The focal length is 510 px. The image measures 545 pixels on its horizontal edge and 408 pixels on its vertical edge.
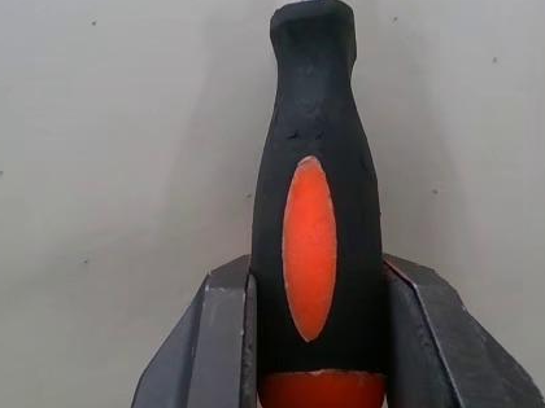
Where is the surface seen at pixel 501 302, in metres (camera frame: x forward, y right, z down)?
(0.103, 0.047, 0.020)

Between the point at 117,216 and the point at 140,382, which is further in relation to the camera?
the point at 117,216

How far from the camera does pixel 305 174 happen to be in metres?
0.083

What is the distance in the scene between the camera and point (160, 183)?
4.34 inches

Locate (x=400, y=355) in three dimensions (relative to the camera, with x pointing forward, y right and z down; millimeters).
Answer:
(75, 19, 23)

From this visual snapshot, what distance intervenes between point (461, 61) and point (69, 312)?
0.331 feet

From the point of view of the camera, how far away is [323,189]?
82mm

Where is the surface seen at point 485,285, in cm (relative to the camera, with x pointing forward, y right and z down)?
(10.4, 4.4, 1.7)

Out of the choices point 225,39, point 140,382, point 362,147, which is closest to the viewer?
point 140,382

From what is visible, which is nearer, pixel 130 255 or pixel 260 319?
pixel 260 319

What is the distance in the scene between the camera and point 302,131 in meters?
0.086

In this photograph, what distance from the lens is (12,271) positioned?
10.5 cm

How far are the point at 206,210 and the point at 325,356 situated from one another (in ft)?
0.147

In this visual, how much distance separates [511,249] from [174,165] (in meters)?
0.073

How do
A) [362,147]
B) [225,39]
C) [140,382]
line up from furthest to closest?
[225,39]
[362,147]
[140,382]

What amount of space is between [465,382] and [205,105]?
0.260 feet

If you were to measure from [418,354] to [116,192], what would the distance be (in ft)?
0.233

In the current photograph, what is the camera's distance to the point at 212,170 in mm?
111

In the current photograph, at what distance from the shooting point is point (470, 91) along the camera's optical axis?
0.116m

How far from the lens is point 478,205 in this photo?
10.9cm

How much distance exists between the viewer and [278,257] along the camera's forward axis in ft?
0.265

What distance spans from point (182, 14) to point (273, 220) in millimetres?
63
